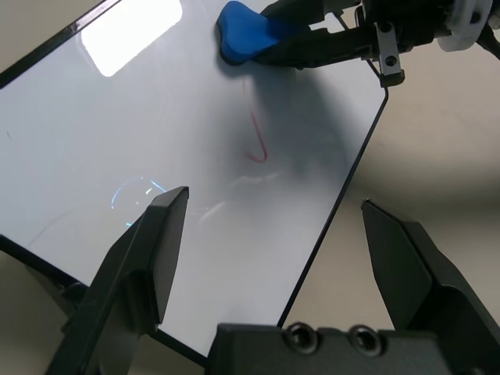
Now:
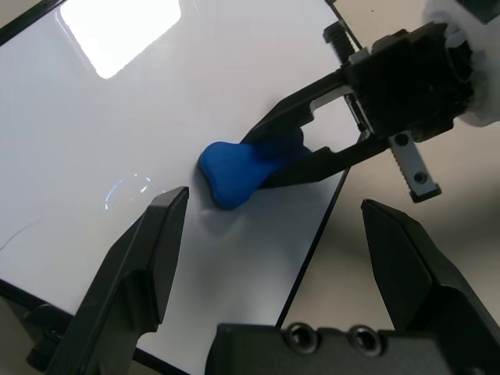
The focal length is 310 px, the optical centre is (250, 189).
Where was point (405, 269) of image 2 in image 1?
on the gripper
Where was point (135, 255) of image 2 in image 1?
on the gripper
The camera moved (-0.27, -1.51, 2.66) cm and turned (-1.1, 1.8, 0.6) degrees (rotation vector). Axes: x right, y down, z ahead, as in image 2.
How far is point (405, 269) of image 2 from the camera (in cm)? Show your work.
Same point in image 1: it moves with the camera, so can't triangulate
Estimated depth ≈ 9.1 cm
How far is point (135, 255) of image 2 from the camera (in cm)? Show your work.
Same point in image 1: it moves with the camera, so can't triangulate
Estimated depth ≈ 8.0 cm
